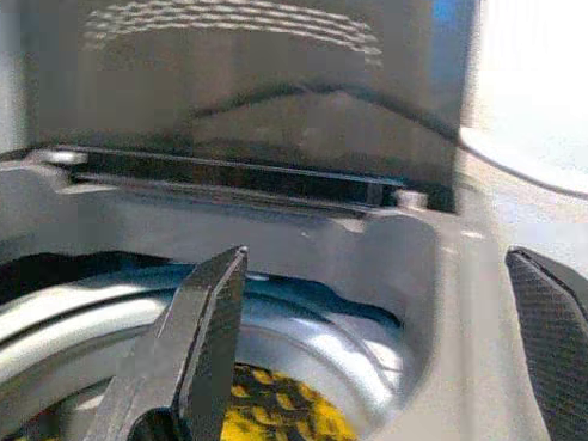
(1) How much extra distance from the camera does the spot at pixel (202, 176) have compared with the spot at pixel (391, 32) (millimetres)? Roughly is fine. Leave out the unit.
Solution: 80
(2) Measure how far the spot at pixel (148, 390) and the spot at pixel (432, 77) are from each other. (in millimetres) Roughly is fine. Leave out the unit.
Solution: 327
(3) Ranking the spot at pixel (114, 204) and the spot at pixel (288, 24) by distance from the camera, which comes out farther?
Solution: spot at pixel (114, 204)
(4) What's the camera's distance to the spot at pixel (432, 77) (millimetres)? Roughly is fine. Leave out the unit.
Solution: 345
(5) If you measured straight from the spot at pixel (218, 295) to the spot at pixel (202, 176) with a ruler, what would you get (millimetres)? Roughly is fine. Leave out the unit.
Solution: 348
